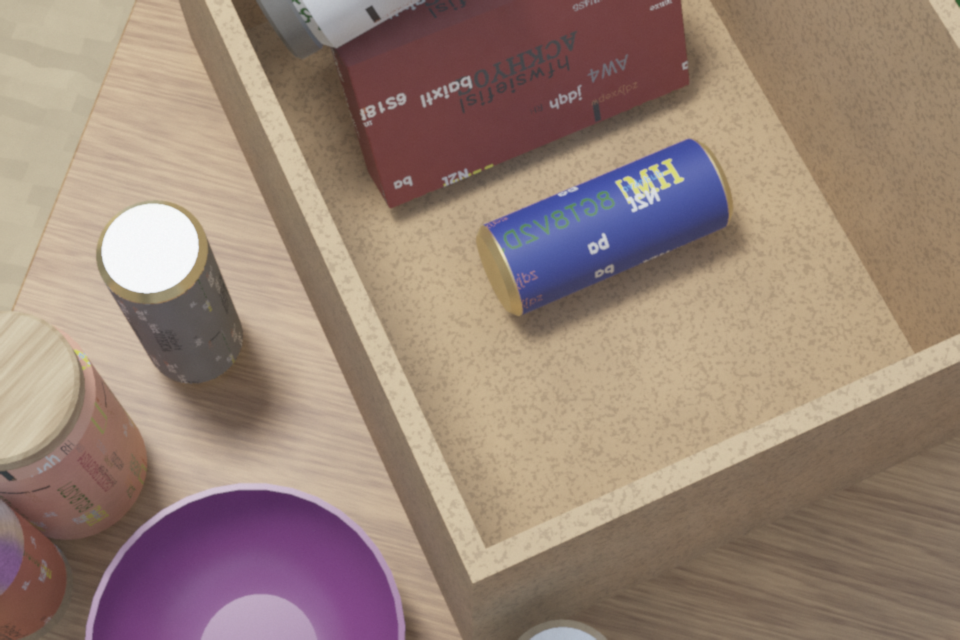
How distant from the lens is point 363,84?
0.829 m

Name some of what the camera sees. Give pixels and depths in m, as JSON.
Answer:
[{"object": "can", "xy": [604, 226], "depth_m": 0.848}]

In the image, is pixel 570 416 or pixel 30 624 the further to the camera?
pixel 570 416

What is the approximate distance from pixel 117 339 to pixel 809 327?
15.03 inches

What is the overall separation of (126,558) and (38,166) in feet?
3.324

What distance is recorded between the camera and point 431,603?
835 millimetres

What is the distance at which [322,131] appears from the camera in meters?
0.924

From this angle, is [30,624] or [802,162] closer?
[30,624]

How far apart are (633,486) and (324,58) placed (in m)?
0.407

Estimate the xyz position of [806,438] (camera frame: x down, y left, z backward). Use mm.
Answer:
(48, -134, -656)

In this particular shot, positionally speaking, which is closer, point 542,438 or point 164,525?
point 164,525

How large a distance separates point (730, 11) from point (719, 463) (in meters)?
0.382

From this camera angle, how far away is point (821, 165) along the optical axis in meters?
0.896

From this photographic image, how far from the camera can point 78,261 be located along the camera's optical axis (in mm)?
899

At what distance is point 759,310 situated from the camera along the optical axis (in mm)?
888

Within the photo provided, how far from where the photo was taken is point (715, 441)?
0.862m

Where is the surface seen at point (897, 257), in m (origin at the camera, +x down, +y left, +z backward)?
(-0.033, -0.221, -0.849)

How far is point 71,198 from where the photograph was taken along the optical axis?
912 mm
